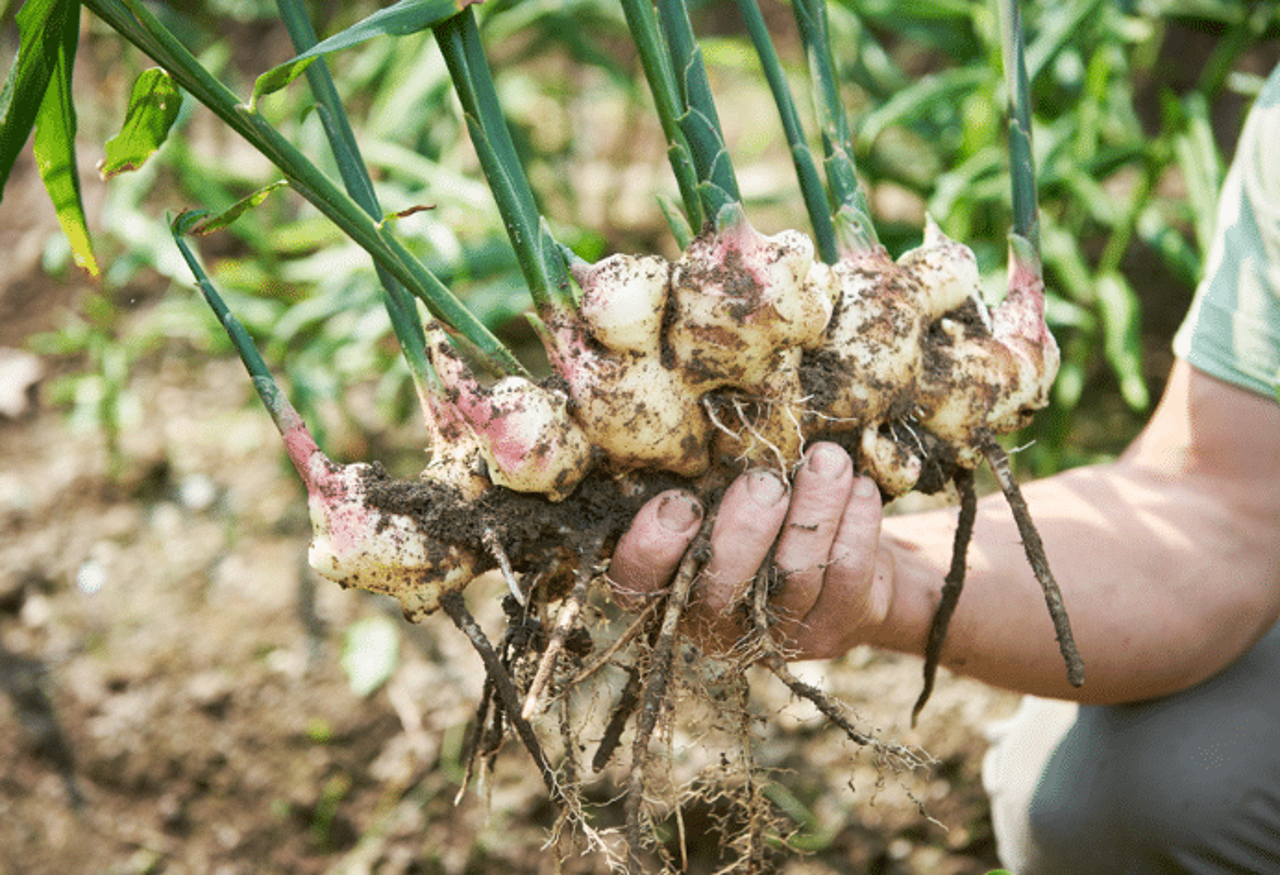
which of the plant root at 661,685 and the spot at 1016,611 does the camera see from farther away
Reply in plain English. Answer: The spot at 1016,611.
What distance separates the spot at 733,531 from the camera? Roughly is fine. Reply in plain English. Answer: Approximately 38 cm.
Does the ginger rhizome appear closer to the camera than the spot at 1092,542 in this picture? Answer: yes
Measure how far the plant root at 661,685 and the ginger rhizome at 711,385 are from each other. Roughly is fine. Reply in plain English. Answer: Somewhere around 9 cm.
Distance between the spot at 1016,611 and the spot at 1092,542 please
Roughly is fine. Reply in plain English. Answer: The distance is about 4 cm.
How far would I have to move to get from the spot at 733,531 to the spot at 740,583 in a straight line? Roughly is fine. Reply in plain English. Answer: Around 2 cm.
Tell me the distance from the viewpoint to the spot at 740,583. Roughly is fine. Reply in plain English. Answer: Somewhere near 39 cm.
